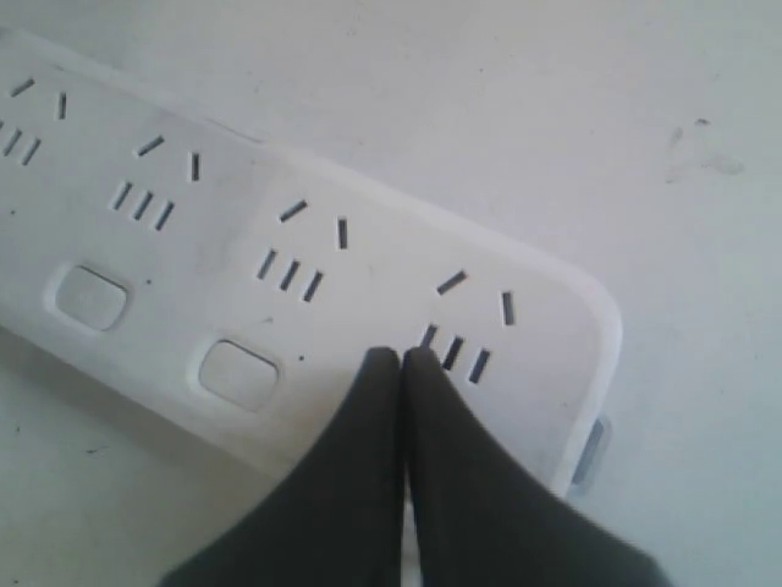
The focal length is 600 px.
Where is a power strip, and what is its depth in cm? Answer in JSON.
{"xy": [218, 272], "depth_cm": 13.9}
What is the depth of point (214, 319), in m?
0.136
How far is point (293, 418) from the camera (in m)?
0.129
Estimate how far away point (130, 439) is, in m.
0.157
